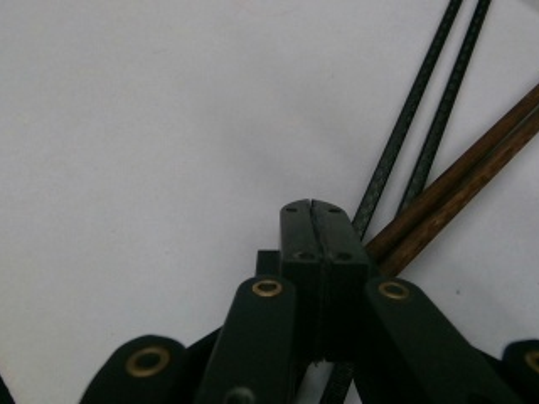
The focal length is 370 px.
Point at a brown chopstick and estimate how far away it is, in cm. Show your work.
Location: (418, 224)
Opposite edges: (494, 126), (517, 149)
Size in pixels = √((517 − 494)² + (149 − 126)²) = 33 px
Real size ≈ 1.1 cm
Distance from the camera = focal length × real size ÷ size in pixels = 370 × 1.1 ÷ 33 = 12.3 cm
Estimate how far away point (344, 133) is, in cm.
13.2
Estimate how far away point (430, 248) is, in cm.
11.6
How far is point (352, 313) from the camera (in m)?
0.073
